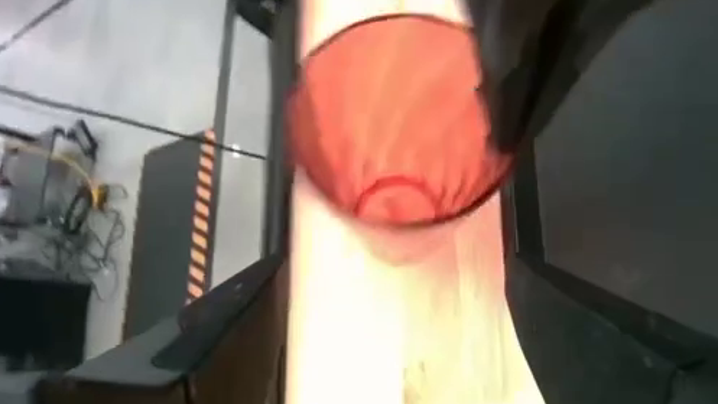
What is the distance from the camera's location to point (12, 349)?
2287mm

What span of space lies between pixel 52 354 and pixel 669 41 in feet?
9.59

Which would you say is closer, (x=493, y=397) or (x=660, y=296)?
(x=660, y=296)

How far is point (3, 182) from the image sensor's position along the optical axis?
10.686 feet

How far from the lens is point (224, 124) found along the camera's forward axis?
2196 millimetres

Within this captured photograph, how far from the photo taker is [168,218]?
2.32 metres

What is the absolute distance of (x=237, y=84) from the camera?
2.21m

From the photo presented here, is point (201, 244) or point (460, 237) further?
point (201, 244)

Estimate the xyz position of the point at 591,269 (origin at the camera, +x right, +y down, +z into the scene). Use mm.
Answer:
(142, 41, 287)

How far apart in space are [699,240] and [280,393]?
0.32 metres

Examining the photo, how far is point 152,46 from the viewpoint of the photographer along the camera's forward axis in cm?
273.2

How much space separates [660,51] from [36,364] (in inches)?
114.21

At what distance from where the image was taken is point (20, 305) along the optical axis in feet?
7.77

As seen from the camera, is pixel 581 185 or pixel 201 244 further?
pixel 201 244

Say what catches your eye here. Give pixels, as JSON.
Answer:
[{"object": "cup", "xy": [389, 119]}]

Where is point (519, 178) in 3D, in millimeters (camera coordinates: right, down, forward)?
(108, -16, 314)

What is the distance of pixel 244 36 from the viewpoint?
2270mm

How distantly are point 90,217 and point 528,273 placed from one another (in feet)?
10.33
